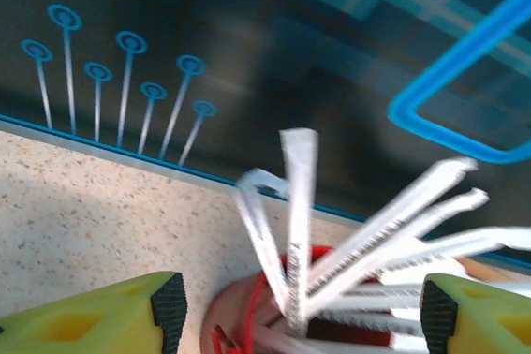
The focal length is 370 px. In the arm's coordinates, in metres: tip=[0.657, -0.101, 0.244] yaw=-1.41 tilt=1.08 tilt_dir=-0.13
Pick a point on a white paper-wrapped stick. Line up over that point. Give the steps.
White paper-wrapped stick: at (447, 172)
Where the gripper would land: (160, 341)
Gap right in the image ≈ 0.101 m
Gap up in the image ≈ 0.073 m
Image right, in the arm's axes = (cos(yaw), sin(yaw)) = (cos(-1.41), sin(-1.41)) = (0.160, -0.987)
Image up, in the arm's axes = (-sin(yaw), cos(yaw)) = (0.987, 0.160)
Move = gap right × image right + gap up × image up = 0.101 × (0.160, -0.987) + 0.073 × (0.987, 0.160) = (0.088, -0.088) m
New position = tip + move = (0.657, -0.101) + (0.088, -0.088) = (0.745, -0.189) m
Length of the move = √(0.088² + (-0.088)²) = 0.124 m
Lined up already (within 0.02 m)? 0.124 ≥ 0.02, so no
